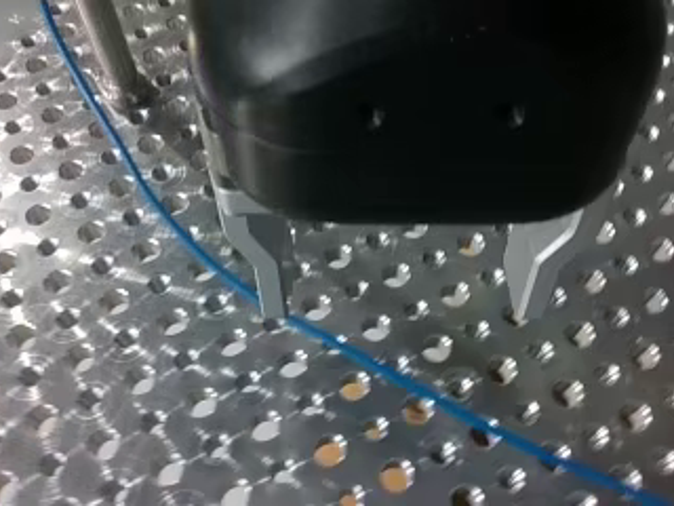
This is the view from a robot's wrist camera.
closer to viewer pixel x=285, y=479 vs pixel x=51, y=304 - pixel x=285, y=479
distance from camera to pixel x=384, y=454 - 0.181 meters
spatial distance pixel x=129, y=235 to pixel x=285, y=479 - 0.098 meters
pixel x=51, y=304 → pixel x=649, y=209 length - 0.203 meters
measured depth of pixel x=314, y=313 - 0.203 meters
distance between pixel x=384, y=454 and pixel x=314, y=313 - 0.049 meters
